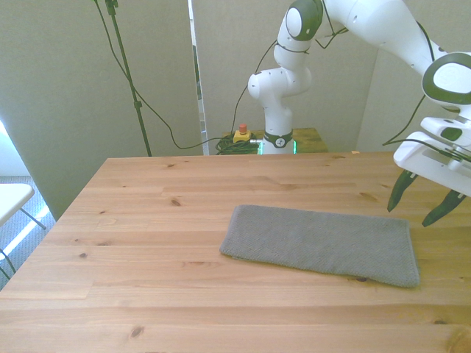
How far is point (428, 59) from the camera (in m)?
0.64
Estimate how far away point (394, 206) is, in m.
0.61
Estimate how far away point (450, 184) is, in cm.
56.3
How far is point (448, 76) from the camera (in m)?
0.52
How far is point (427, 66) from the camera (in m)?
0.65
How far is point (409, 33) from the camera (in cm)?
63.7
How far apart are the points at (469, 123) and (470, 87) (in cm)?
6.2
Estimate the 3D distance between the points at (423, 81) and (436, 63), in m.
0.04
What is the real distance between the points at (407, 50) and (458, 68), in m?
0.18
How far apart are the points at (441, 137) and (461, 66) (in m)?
0.13
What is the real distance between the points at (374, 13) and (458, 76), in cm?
22.3
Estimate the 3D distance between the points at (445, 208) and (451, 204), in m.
0.01
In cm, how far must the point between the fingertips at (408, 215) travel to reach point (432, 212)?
4.8
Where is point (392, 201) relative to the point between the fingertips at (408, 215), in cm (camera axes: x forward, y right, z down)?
-1.1, -4.1, -3.1
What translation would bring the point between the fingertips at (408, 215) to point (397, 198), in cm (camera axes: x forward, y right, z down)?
-2.4, -3.9, -3.9
